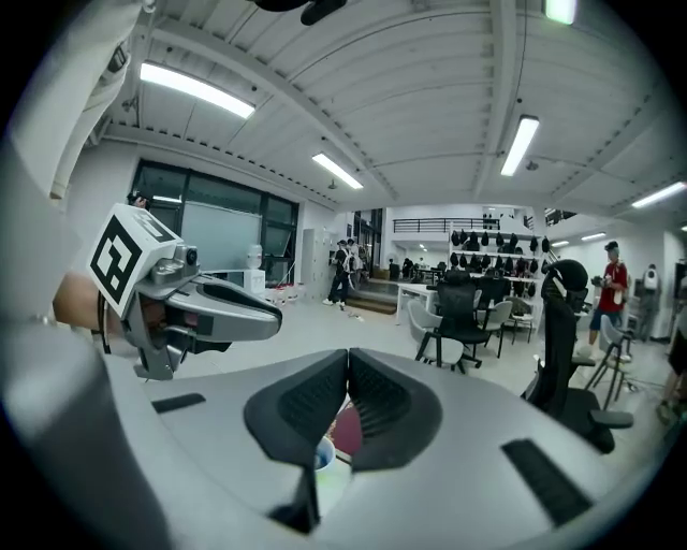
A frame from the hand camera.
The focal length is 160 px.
- For the surface at (x=443, y=227) and the surface at (x=333, y=131), how much farther from the camera is the first?
[A] 4.0 ft [B] 8.8 ft
- B
- Of the two, the surface at (x=318, y=288) and the surface at (x=239, y=219), which one is farther back?
[A] the surface at (x=239, y=219) [B] the surface at (x=318, y=288)
- B
- which is deeper the surface at (x=368, y=231) or the surface at (x=404, y=320)
[A] the surface at (x=404, y=320) [B] the surface at (x=368, y=231)
- B
- i need the depth for the surface at (x=473, y=182)
[A] 21.7 ft [B] 8.2 ft [C] 5.1 ft [D] 13.4 ft
- B
